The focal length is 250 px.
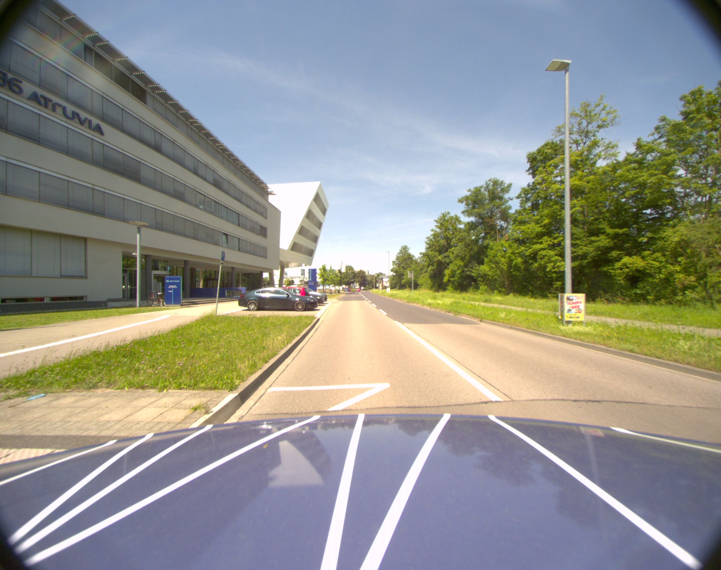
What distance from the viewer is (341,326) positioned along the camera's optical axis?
10.3 metres

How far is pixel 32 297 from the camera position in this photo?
47.3 feet

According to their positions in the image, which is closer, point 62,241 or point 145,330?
point 145,330

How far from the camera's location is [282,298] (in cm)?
1512

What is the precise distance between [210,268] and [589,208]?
138ft

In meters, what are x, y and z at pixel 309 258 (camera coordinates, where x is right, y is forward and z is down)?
(-14.05, 67.69, -7.87)

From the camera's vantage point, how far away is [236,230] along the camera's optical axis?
32.6 m

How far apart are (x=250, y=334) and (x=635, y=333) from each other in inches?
428

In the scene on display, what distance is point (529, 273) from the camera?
85.2 feet

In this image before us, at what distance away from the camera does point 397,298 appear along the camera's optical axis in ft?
105

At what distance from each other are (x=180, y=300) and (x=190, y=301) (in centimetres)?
546

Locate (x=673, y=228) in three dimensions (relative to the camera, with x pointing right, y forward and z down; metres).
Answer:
(19.35, 15.73, -3.70)

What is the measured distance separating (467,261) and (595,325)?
109 ft

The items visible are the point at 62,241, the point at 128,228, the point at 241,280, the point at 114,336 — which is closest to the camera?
the point at 114,336

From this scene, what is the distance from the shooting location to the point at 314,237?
66.4 m

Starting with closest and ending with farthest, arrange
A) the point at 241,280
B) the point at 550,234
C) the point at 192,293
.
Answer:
the point at 550,234 < the point at 192,293 < the point at 241,280

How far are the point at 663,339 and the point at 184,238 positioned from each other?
30.5 meters

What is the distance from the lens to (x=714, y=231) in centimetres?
1056

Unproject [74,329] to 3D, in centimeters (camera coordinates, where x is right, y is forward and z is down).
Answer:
(-1014, 894, 146)

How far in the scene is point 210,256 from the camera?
27.6 m

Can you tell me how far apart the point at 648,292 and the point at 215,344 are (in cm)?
2340

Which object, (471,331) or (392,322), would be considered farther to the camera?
(392,322)
